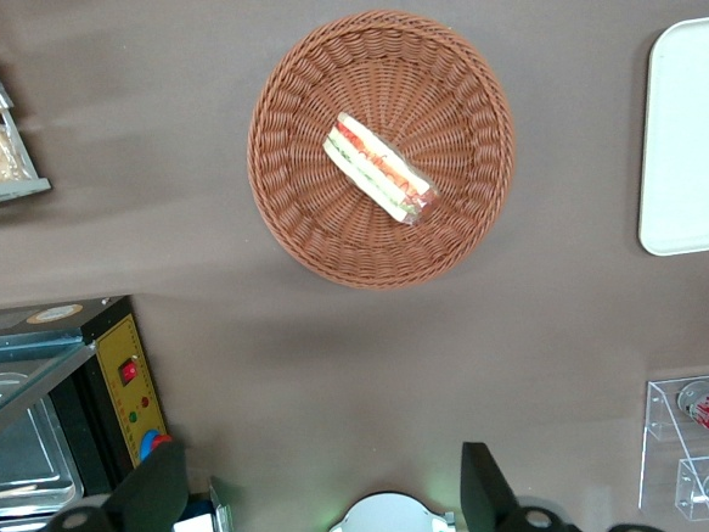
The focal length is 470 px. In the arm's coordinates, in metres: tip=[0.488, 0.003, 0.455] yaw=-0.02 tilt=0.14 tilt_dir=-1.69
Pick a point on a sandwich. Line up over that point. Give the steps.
Sandwich: at (376, 168)
Where the gripper would land: (354, 234)
Offset right in the image ≈ 0.024 m
Offset up in the image ≈ 0.082 m
Image right, in the arm's axes = (cos(yaw), sin(yaw)) = (cos(-0.02), sin(-0.02)) = (1.000, -0.020)
Image up, in the arm's axes = (-sin(yaw), cos(yaw)) = (0.020, 1.000)
Move = offset right × image right + offset up × image up = 0.024 × (1.000, -0.020) + 0.082 × (0.020, 1.000) = (0.026, 0.082) m
Goal = tip + move = (0.488, 0.003) + (0.026, 0.082) = (0.514, 0.085) m
Distance to move = √(0.026² + 0.082²) = 0.086 m
Lined up before the move (within 0.02 m)? 0.086 ≥ 0.02, so no
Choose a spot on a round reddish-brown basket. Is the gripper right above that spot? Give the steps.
Round reddish-brown basket: at (290, 183)
Where the gripper would land: (354, 234)
Offset right in the image ≈ -0.076 m
Offset up in the image ≈ 0.063 m
Image right, in the arm's axes = (cos(yaw), sin(yaw)) = (cos(-0.02), sin(-0.02)) = (1.000, -0.020)
Image up, in the arm's axes = (-sin(yaw), cos(yaw)) = (0.020, 1.000)
Move = offset right × image right + offset up × image up = -0.076 × (1.000, -0.020) + 0.063 × (0.020, 1.000) = (-0.075, 0.065) m
Goal = tip + move = (0.488, 0.003) + (-0.075, 0.065) = (0.413, 0.068) m
Distance to move = √((-0.075)² + 0.065²) = 0.099 m
Lined up (within 0.02 m)? 0.099 ≥ 0.02, so no
